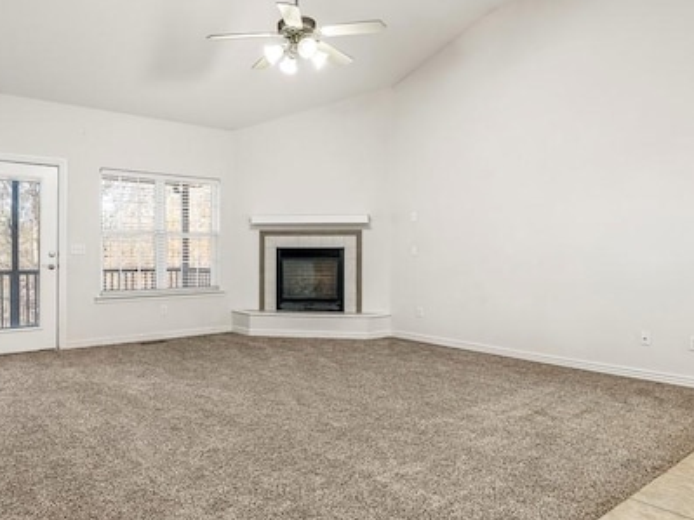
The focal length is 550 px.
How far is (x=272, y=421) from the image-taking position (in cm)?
332

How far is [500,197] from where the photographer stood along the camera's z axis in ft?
18.9

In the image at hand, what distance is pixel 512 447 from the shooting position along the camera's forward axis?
3043 mm

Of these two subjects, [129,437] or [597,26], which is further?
[597,26]

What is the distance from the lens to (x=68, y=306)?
18.2 feet

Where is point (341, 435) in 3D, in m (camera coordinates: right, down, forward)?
(-0.04, 1.00, 3.11)

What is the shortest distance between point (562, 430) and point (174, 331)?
15.0 feet

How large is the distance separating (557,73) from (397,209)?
2217 mm

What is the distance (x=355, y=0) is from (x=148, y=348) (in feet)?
13.1

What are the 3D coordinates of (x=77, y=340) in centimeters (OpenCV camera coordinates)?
(-293, 87, 561)

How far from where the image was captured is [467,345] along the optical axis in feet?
19.8

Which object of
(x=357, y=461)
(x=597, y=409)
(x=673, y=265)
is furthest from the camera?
(x=673, y=265)

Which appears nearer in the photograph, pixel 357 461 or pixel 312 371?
pixel 357 461

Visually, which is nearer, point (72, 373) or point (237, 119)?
point (72, 373)

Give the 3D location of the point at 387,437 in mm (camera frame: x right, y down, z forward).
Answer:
(212, 997, 3116)

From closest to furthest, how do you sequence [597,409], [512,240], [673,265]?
[597,409] < [673,265] < [512,240]

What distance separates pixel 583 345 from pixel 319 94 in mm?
3893

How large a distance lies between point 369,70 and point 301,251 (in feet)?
7.58

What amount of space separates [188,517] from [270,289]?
195 inches

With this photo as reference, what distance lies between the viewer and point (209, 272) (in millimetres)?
6968

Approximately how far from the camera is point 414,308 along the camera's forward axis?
6.52 m

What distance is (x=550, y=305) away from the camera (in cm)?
542

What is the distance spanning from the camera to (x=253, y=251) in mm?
7005
